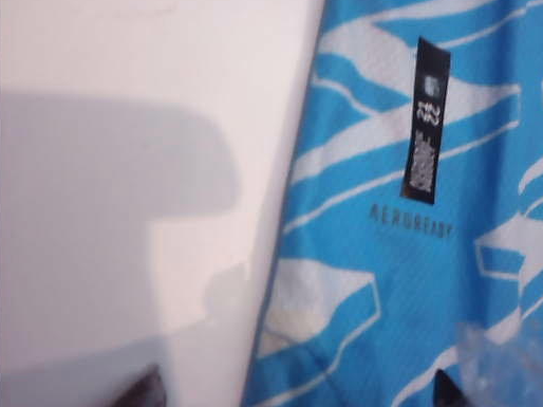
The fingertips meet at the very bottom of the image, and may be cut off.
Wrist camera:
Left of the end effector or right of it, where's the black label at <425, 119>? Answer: Right.
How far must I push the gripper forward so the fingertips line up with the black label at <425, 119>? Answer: Approx. 7.7 cm.
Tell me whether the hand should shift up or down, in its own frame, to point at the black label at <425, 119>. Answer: Up.
